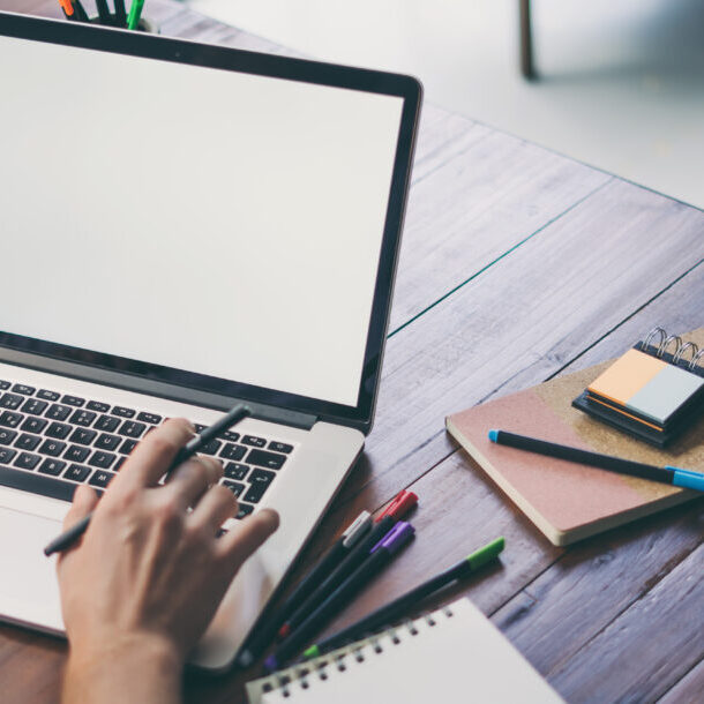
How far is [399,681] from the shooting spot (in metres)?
0.61

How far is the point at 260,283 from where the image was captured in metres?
0.79

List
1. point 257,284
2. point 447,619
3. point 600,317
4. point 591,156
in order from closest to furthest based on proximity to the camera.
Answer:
point 447,619 → point 257,284 → point 600,317 → point 591,156

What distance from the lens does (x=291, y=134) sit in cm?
75

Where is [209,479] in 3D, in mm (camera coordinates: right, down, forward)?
(-109, 97, 677)

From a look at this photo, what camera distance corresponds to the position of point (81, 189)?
827mm

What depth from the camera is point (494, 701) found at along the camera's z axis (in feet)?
1.96

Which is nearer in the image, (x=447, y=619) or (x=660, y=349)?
(x=447, y=619)

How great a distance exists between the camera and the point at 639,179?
2.44 meters

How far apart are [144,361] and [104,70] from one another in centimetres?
27

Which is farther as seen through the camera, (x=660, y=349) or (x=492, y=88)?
(x=492, y=88)

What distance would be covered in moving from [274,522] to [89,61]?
44 cm

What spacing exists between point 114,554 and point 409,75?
0.42 m

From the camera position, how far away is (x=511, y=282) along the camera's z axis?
1.01 meters

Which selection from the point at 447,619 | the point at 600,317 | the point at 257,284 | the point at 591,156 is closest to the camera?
the point at 447,619

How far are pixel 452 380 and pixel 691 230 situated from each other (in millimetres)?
385

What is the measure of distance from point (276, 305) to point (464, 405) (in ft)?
0.71

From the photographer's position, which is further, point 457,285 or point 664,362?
point 457,285

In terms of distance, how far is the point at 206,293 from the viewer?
812 millimetres

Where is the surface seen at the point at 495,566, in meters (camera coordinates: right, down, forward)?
(0.12, 0.17, 0.72)

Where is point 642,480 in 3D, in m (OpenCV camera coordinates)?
(0.25, 0.11, 0.75)

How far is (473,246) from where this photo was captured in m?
1.07

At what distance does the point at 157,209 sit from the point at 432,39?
269cm
